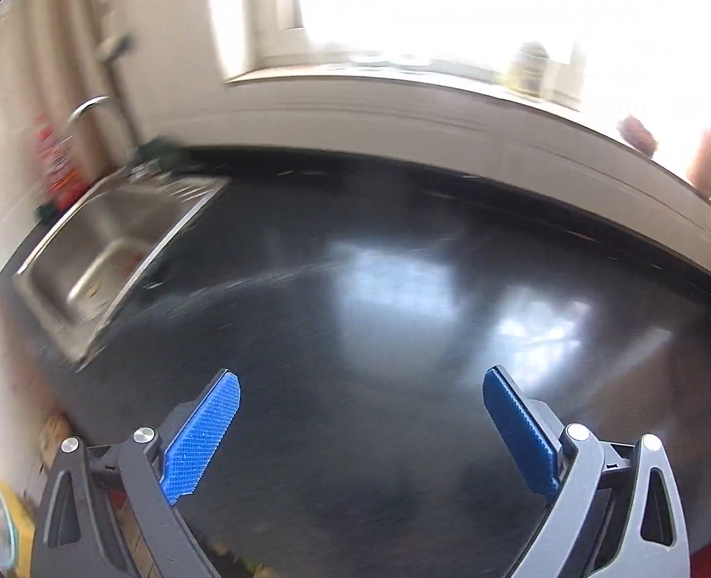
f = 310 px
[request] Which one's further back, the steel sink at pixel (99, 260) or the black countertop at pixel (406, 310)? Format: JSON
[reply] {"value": "steel sink"}
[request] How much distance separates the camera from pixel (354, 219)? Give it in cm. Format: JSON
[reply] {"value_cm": 41.1}
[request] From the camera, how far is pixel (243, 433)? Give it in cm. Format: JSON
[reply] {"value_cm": 23.7}
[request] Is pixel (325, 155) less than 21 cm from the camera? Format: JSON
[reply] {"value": false}
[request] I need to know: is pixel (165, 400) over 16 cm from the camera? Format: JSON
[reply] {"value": true}
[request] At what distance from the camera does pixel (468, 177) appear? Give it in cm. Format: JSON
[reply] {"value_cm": 41.7}
